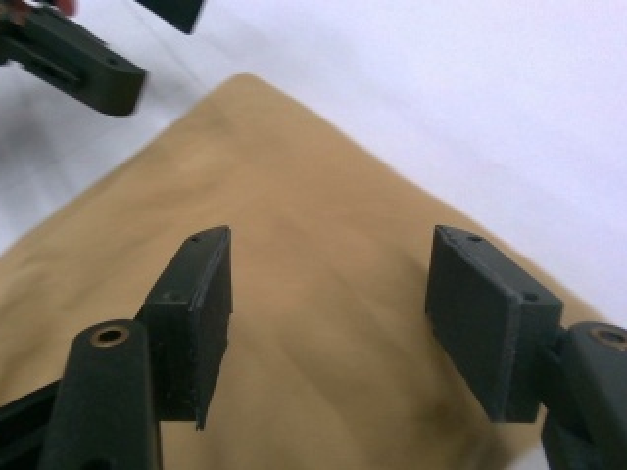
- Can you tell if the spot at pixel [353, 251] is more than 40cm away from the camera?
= Nope.
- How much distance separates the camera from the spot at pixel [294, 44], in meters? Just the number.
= 0.254
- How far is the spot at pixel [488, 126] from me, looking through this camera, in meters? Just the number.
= 0.202
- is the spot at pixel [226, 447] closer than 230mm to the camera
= Yep.
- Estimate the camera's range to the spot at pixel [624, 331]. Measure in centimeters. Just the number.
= 7.0
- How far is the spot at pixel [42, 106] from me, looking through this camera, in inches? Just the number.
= 10.1
